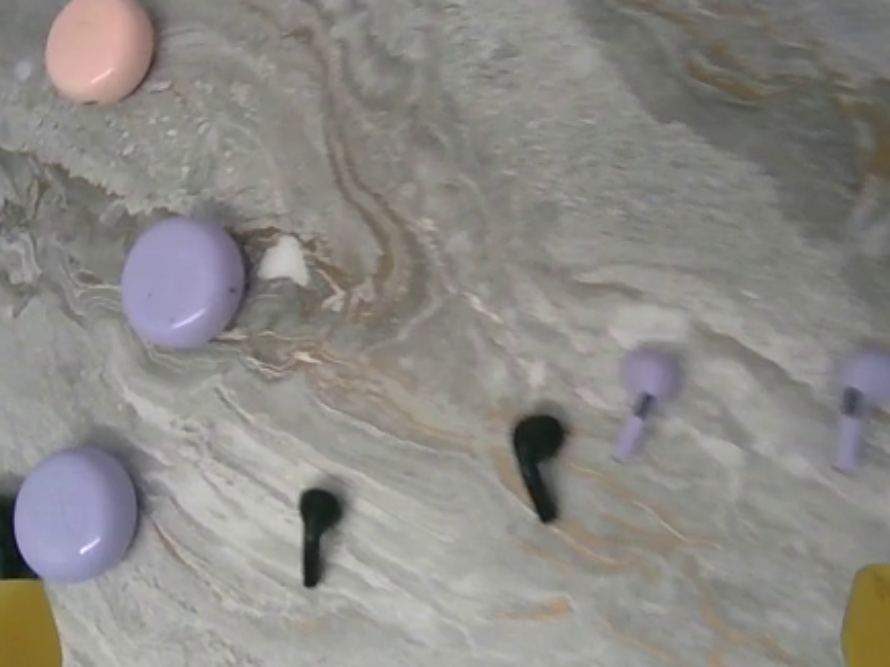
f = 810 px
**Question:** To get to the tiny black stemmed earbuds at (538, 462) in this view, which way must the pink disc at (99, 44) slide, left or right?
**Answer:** right

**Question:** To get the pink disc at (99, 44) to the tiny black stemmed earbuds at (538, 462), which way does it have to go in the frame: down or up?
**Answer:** down

